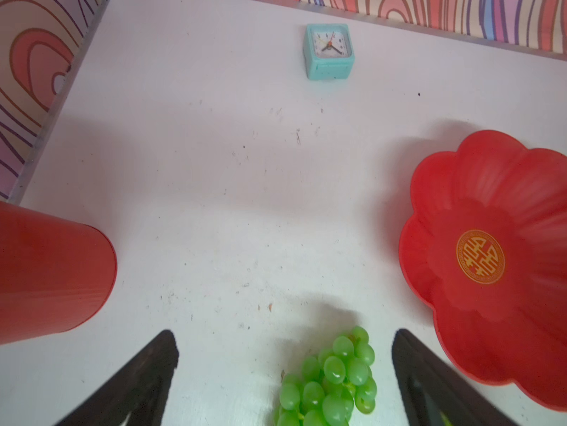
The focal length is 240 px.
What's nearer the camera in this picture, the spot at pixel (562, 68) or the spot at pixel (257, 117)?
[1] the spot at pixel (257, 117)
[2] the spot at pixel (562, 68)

1

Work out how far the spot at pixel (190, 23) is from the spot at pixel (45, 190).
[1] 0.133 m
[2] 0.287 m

2

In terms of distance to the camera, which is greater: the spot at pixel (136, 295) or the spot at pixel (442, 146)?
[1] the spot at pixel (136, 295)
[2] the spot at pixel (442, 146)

2

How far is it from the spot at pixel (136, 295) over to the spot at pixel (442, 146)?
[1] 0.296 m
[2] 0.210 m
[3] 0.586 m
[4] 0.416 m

4

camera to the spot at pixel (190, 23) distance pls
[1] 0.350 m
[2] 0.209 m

1

